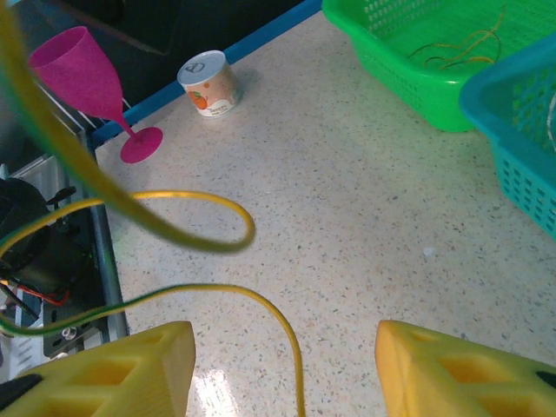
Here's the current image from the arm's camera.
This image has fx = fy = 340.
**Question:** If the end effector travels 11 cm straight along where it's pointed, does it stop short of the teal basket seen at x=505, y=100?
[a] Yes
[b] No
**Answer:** [a] Yes

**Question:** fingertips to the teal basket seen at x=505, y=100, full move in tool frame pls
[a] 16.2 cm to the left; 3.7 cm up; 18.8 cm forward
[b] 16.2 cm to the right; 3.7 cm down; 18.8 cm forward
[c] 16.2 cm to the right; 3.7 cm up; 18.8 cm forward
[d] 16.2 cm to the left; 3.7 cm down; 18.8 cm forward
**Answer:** [c] 16.2 cm to the right; 3.7 cm up; 18.8 cm forward

